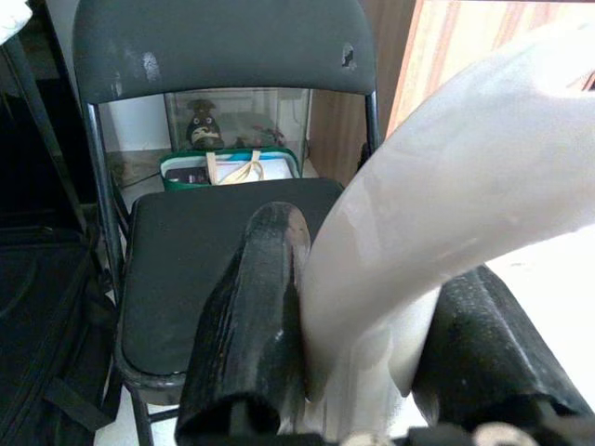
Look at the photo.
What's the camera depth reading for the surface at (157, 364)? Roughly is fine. The surface at (157, 364) is at a depth of 41 centimeters.
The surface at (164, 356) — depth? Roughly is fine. The depth of the surface at (164, 356) is 41 centimeters.
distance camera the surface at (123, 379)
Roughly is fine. The surface at (123, 379) lies at roughly 41 centimeters from the camera.
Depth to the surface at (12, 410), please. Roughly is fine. The image puts the surface at (12, 410) at a depth of 53 centimeters.
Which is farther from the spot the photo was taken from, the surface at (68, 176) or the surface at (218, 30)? Of the surface at (68, 176) and the surface at (218, 30), the more remote from the camera is the surface at (68, 176).
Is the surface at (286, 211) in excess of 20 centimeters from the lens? No
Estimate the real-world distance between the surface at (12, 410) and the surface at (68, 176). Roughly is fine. A straight line from the surface at (12, 410) to the surface at (68, 176) would be 49 centimeters long.
